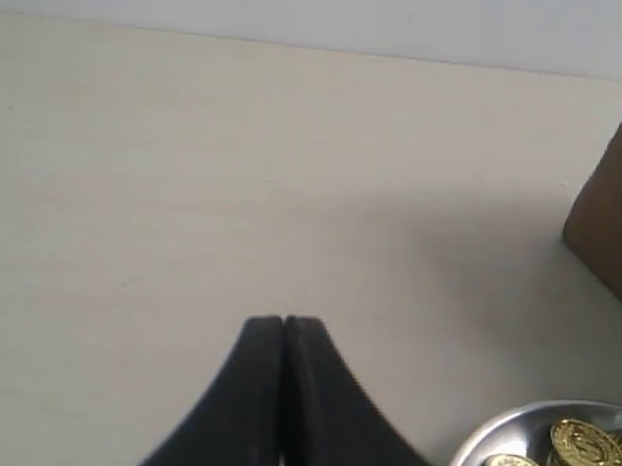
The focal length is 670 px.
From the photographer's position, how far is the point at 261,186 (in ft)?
1.540

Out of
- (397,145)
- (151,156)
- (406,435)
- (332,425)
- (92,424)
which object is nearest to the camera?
(332,425)

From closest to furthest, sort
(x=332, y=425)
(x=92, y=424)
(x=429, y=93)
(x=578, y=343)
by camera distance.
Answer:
(x=332, y=425) → (x=92, y=424) → (x=578, y=343) → (x=429, y=93)

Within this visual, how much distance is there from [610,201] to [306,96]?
265 millimetres

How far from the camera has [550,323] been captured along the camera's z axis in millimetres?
415

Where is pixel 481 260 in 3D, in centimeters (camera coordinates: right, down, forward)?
(11.2, 1.7, 45.0)

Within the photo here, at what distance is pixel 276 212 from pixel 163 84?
18.9 centimetres

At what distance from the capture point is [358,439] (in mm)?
81

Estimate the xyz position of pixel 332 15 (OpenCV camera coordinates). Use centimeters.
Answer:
(2.2, -21.7, 66.0)

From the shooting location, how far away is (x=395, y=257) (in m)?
0.435

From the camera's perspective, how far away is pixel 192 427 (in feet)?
0.269

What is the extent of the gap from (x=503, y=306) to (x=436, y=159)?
16.2cm

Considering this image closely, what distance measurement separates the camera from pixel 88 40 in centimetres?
60.0

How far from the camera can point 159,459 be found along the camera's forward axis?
0.075m

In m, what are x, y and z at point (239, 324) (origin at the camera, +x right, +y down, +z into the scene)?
(-0.038, 0.049, 0.366)

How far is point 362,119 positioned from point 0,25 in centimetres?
33.8

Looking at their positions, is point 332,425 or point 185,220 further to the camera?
point 185,220

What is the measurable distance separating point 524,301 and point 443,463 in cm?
13.9

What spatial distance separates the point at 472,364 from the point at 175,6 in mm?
444

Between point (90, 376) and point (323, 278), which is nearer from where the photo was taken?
point (90, 376)

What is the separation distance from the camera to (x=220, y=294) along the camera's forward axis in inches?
14.95

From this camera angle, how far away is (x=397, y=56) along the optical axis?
696mm

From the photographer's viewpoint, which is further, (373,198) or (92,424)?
(373,198)
